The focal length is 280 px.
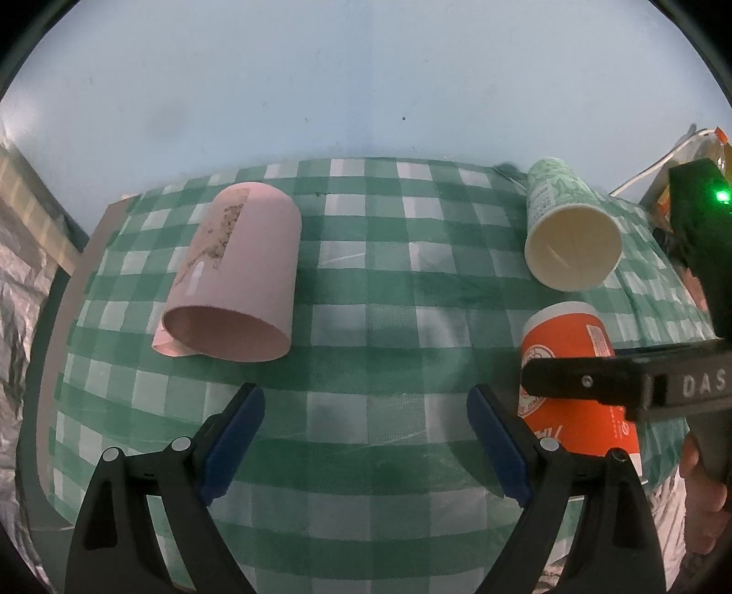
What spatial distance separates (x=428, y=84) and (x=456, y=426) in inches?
11.54

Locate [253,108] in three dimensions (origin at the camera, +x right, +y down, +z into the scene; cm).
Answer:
(-11.1, -19.9, 21.3)

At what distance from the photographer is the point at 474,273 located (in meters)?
0.206

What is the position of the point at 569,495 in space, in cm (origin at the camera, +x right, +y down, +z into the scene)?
(5.2, 4.8, 4.4)

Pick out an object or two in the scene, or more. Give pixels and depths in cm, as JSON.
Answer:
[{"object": "green checked tablecloth", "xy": [366, 293], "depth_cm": 19.5}]

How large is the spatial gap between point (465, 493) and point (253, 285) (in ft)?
0.536

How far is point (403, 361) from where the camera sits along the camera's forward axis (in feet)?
0.563

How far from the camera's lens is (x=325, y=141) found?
26.0cm

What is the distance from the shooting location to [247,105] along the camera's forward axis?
20.8 centimetres

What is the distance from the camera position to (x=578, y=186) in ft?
0.529

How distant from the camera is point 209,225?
0.133 m

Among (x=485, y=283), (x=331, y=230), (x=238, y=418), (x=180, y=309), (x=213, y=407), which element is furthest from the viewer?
(x=331, y=230)

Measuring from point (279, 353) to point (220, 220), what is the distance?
8.3 cm

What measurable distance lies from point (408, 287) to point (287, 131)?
20.9 cm

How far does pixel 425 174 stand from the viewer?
0.868 ft

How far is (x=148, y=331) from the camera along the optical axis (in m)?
0.174

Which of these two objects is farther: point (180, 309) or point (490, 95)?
point (490, 95)

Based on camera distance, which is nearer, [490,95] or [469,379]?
[469,379]
